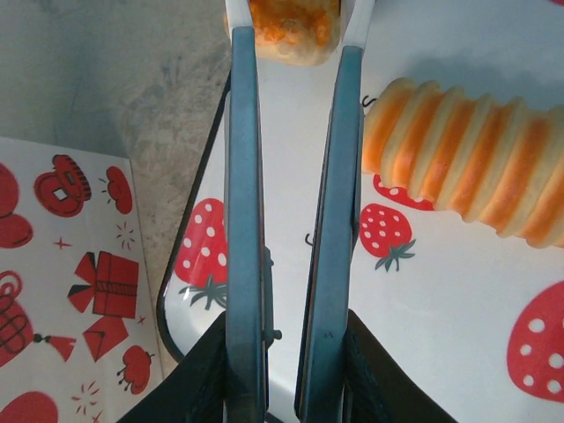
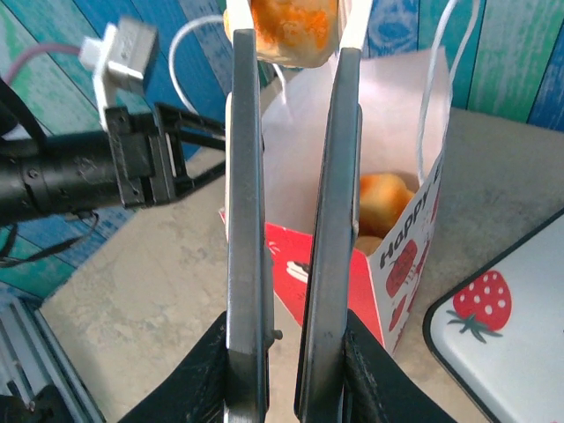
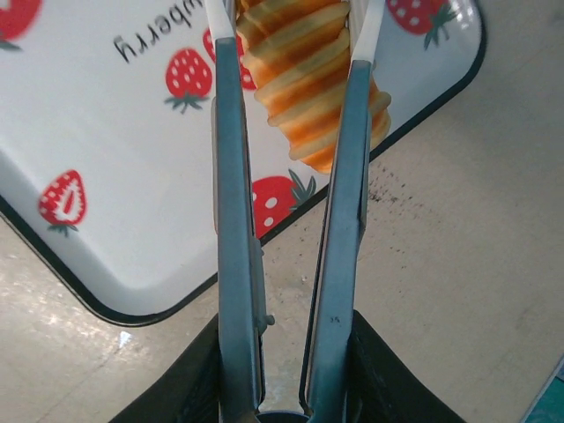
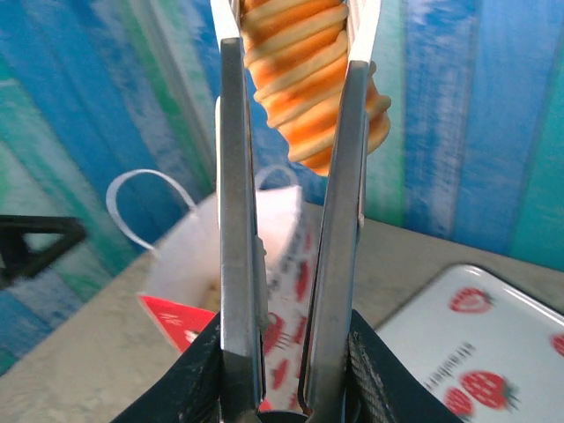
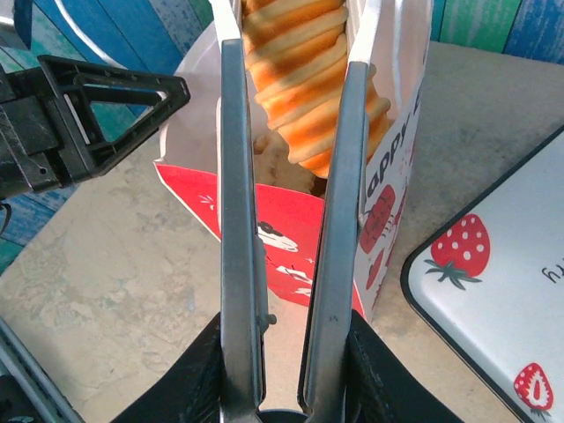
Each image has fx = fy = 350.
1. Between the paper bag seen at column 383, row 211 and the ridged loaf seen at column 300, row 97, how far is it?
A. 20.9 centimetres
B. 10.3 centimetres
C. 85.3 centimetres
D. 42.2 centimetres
B. 10.3 centimetres
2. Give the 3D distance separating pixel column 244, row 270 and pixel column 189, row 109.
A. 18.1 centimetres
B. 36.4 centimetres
A. 18.1 centimetres
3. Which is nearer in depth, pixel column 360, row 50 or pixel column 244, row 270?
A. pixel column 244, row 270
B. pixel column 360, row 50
A. pixel column 244, row 270
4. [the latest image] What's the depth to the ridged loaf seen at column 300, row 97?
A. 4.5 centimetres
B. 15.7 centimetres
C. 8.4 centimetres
B. 15.7 centimetres
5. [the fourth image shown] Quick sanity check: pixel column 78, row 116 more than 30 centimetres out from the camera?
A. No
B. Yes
B. Yes
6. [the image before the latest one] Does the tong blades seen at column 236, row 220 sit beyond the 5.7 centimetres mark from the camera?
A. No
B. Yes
B. Yes
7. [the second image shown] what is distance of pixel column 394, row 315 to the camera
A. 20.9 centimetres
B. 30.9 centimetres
B. 30.9 centimetres
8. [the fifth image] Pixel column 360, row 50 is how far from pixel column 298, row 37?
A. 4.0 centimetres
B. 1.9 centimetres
A. 4.0 centimetres
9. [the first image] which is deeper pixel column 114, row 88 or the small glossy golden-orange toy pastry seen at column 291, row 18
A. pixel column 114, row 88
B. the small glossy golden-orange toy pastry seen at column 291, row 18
A. pixel column 114, row 88
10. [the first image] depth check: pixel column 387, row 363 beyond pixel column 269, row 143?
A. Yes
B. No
B. No
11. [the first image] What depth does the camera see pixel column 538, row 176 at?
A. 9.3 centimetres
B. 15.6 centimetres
B. 15.6 centimetres
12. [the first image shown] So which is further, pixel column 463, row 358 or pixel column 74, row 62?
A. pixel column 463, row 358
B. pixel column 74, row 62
B. pixel column 74, row 62
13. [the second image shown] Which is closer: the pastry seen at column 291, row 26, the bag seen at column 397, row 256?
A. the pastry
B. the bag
A. the pastry
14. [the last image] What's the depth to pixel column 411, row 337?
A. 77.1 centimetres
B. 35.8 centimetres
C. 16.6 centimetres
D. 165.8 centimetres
B. 35.8 centimetres
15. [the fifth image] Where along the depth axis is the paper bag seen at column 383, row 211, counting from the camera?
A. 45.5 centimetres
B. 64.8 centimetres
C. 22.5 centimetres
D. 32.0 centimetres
C. 22.5 centimetres
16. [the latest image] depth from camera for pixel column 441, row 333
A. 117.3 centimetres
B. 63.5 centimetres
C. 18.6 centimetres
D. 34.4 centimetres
D. 34.4 centimetres
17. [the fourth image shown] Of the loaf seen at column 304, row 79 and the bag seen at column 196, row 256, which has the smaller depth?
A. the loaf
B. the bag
A. the loaf
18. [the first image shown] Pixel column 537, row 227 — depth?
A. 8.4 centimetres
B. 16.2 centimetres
B. 16.2 centimetres
